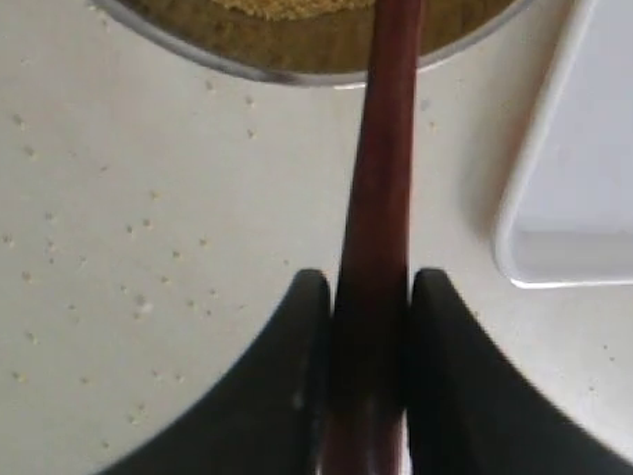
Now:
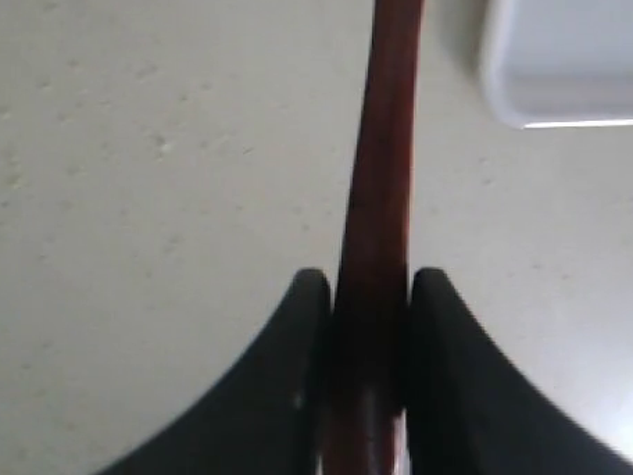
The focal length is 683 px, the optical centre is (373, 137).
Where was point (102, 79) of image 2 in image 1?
[84, 231]
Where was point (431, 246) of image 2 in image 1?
hidden
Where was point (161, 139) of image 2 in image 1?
[142, 297]
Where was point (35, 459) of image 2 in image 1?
out of view
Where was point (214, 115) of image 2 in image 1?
[209, 270]
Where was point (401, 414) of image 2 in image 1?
moved
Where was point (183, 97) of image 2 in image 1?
[178, 251]
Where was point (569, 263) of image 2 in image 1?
hidden
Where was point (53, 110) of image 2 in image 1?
[16, 266]
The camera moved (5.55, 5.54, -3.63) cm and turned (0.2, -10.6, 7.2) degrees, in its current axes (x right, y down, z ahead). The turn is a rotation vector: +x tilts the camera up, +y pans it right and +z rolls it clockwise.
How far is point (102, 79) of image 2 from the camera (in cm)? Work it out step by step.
Match in image 1: (84, 231)
Lens distortion: small
Without the rotation = (84, 231) rotated by (-0.2, 10.6, -7.2) degrees = (236, 254)
Shift in y = 254 - 79 = 175 px
Pixels from centre = 254 - 137 = 117 px
Depth = (focal length * move down - pixels from centre * move ahead) / shift = (683 * 5.54 - 117 * (-3.63)) / 175 = (3783.82 - (-424.71)) / 175 = 4208.53 / 175 = 24.0 cm
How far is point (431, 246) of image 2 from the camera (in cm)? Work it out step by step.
Match in image 1: hidden, so can't triangulate
Depth ~ 32.1 cm
